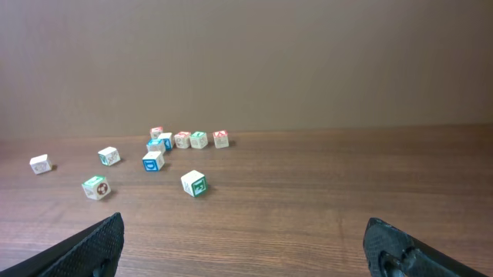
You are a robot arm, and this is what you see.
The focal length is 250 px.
### I need to know whether the green-lettered cube near (194, 181) is less than 60 cm from the hand's fingertips. (yes/no)
yes

